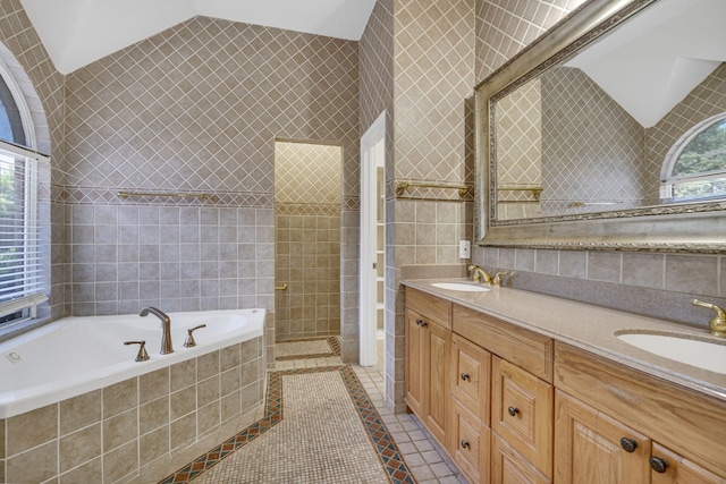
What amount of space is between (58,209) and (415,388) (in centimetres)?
281

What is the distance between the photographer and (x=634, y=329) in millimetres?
998

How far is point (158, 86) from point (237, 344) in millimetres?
2140

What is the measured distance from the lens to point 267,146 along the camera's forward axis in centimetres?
283

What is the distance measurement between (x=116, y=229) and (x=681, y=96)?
336cm

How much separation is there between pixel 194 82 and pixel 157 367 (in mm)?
2228

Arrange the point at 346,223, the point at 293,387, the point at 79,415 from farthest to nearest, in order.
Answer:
1. the point at 346,223
2. the point at 293,387
3. the point at 79,415

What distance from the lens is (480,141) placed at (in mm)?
2059

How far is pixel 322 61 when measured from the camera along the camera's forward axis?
2.94m

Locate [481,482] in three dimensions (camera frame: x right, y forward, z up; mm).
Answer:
(475, 1318, -963)

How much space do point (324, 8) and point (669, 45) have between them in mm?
2262

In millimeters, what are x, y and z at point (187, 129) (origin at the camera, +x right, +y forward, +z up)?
(-1426, 2678, 914)

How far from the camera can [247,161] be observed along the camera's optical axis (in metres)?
2.80

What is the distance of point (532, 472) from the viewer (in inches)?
42.2

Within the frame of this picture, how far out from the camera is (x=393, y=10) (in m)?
2.10

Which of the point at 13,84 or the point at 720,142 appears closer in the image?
the point at 720,142

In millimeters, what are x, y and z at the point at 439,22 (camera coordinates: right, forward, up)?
(501, 2152, 1439)

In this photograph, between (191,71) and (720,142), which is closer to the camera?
(720,142)

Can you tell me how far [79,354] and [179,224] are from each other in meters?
1.09

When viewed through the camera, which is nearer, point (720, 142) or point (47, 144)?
point (720, 142)

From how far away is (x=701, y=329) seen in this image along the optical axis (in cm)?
100

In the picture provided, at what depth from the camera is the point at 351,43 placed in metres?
3.00

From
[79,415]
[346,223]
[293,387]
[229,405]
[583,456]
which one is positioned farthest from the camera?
[346,223]
